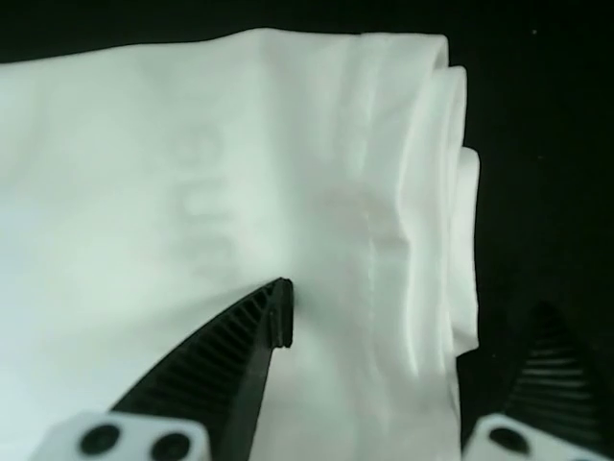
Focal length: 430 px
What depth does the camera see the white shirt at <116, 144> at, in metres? Approximately 0.154 metres.
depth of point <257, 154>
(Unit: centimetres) Depth: 15.5 centimetres.
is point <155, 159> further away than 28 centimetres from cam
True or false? False
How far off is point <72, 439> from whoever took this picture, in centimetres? Somewhere near 7.4 centimetres.
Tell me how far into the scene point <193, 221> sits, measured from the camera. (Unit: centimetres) Approximately 15.5 centimetres.
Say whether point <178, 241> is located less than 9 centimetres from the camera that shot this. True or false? False
